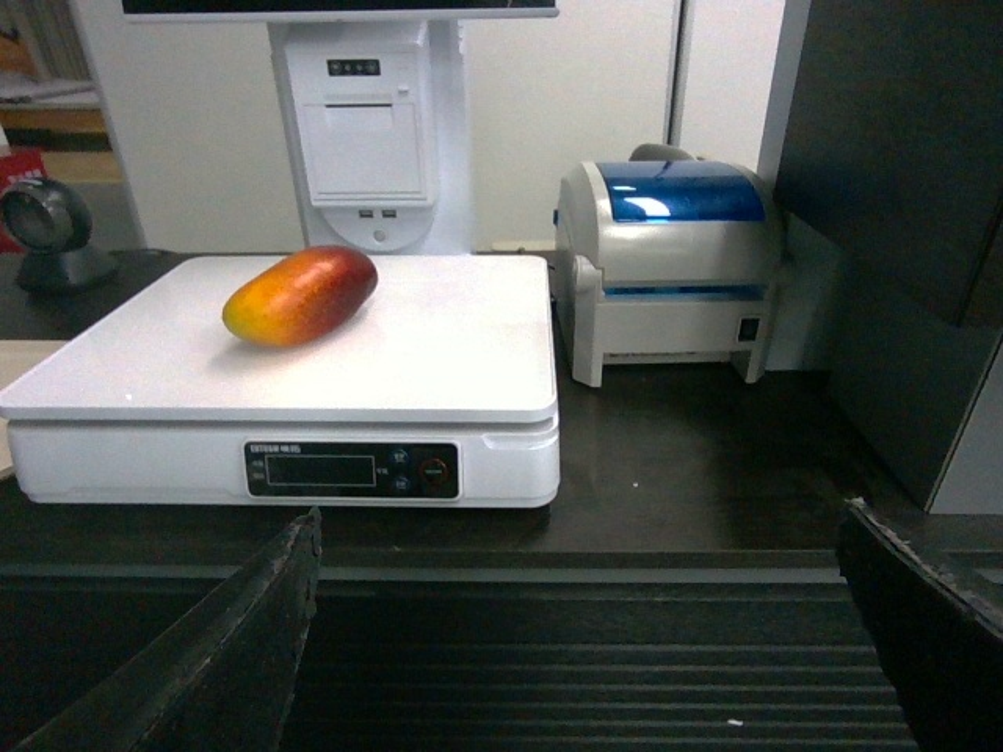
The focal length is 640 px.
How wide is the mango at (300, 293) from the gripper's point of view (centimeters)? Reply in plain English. The span of the mango at (300, 293) from edge to edge is 5.9 centimeters.
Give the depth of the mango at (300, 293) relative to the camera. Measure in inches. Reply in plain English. The range from the camera to the mango at (300, 293) is 16.6 inches.
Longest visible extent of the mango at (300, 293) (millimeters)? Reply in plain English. The real-world length of the mango at (300, 293) comes to approximately 109 millimeters.
